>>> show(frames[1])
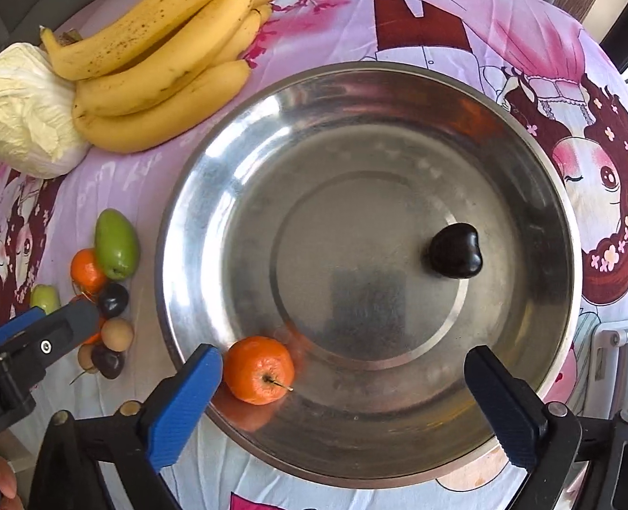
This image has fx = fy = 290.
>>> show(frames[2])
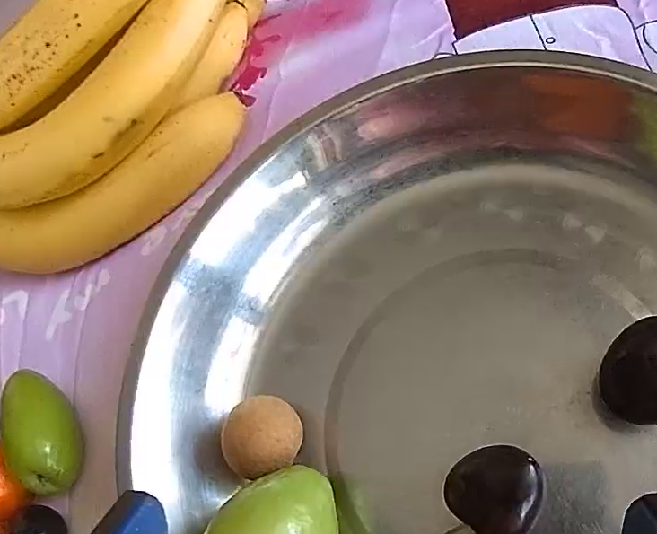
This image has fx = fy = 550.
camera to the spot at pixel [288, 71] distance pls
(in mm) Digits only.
261
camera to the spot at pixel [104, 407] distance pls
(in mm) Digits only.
212
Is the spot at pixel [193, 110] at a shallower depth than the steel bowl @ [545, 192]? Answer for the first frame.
nope
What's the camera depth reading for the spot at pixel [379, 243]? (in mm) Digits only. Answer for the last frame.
196
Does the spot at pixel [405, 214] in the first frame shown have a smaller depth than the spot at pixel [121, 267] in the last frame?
yep
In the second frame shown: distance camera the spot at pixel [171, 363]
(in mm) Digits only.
178
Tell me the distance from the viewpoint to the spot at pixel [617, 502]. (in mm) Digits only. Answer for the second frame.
132
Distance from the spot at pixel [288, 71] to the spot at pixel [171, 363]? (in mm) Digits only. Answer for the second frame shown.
156
